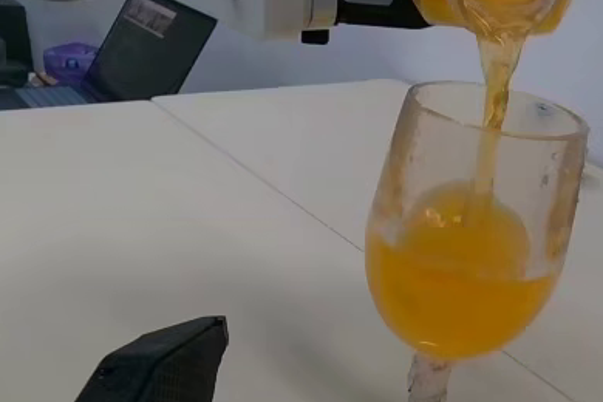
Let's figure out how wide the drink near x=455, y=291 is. 57 mm
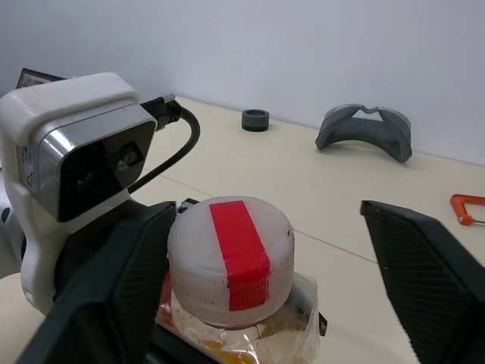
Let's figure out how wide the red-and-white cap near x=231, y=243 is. 38 mm
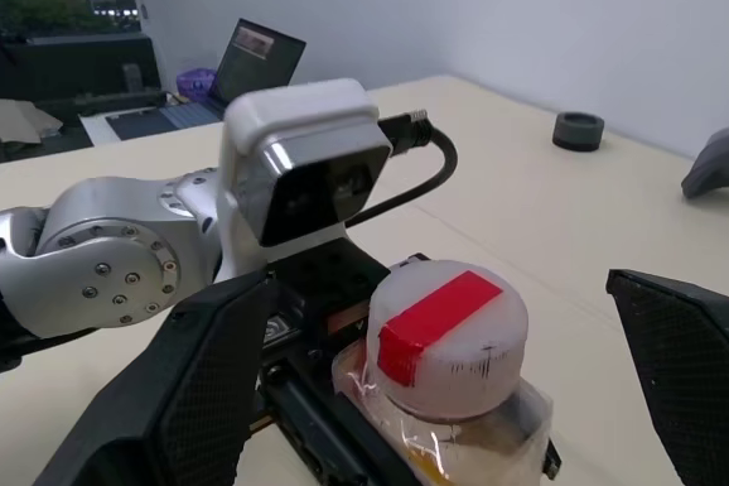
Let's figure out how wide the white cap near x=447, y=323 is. 38 mm
